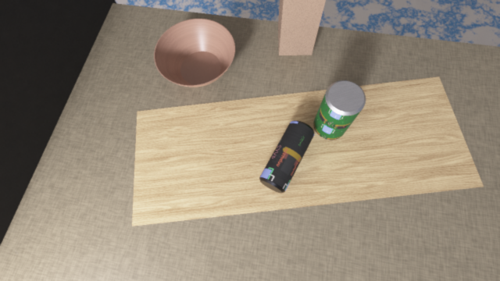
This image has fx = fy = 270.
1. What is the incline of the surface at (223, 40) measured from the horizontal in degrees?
59
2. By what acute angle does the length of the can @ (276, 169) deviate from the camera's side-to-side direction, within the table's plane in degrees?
61
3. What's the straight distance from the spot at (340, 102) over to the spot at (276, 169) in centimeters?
15.5
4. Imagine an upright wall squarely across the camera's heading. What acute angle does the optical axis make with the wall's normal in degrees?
70
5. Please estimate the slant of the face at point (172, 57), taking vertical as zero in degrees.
34
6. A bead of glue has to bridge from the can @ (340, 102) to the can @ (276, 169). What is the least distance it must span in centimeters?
1.3
